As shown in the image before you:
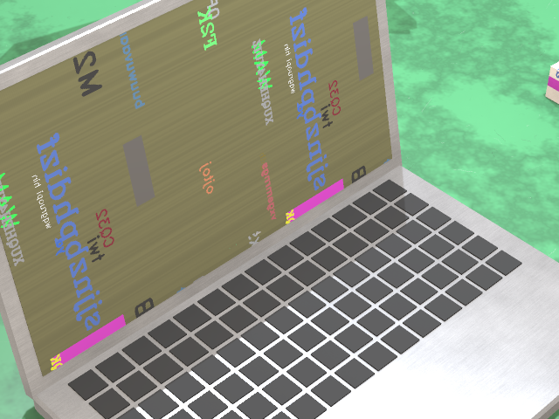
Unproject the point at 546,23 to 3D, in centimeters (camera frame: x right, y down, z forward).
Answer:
(21.3, -14.9, 101.7)

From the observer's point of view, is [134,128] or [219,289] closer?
[134,128]

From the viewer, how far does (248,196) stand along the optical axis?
766 millimetres

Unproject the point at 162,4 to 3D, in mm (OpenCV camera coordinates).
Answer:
(-62, -109, 677)

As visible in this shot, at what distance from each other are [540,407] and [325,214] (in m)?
0.20

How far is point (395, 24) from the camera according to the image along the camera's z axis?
1014 millimetres

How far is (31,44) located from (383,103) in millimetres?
311

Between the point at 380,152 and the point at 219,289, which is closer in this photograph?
the point at 219,289

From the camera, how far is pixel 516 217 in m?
0.84

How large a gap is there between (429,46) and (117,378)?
0.41m

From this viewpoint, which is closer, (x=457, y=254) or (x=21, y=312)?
(x=21, y=312)

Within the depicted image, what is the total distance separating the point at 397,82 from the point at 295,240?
208 mm

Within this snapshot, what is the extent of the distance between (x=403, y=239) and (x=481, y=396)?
0.13 m

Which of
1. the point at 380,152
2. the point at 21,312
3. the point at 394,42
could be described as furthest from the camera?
the point at 394,42

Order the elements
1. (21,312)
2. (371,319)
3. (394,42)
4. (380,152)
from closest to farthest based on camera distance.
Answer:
(21,312) → (371,319) → (380,152) → (394,42)

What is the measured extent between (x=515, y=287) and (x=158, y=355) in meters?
0.22

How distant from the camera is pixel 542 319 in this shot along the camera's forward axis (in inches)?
29.49

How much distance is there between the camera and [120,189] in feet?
2.28

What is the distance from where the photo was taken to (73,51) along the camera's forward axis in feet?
2.12

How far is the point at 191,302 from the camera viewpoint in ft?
2.48

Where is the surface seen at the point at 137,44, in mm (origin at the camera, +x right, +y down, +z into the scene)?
(-75, -87, 673)

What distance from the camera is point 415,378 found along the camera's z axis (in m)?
0.71

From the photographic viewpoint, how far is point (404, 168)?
855 millimetres
